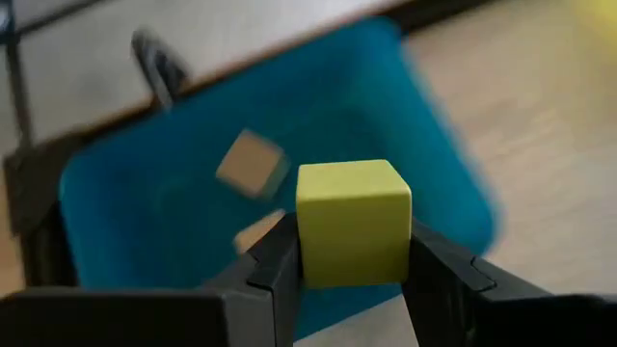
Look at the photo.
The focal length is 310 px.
Q1. Planning a pinch grasp on the yellow-green cube: how wide is it (centimetres)?
A1. 2.8 centimetres

Q2. How far back from the lens is the blue bin (centimetres)?
A2. 20.9 centimetres

